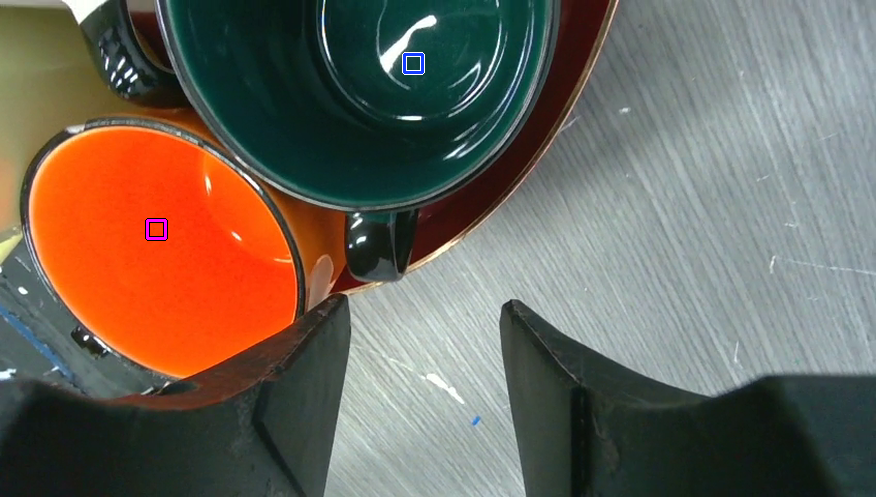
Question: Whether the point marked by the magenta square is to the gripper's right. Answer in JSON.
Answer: {"value": false}

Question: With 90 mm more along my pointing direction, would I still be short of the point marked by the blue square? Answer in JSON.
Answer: {"value": false}

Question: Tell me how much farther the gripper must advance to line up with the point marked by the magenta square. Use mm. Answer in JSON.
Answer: {"value_mm": 34}

